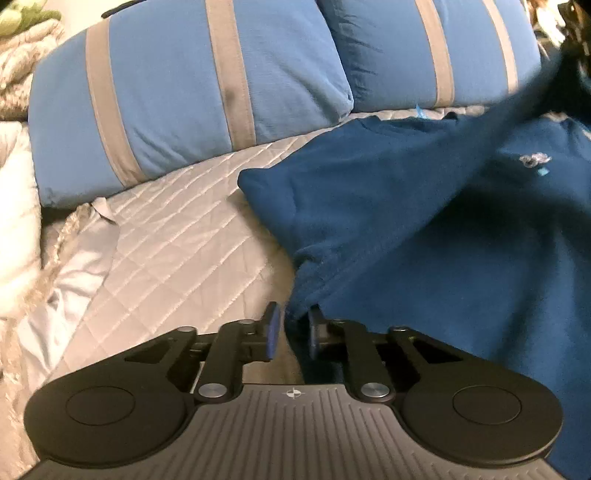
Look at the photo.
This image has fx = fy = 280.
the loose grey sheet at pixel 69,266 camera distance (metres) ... 0.272
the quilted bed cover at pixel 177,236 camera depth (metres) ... 0.293
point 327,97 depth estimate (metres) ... 0.387
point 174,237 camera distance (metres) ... 0.291
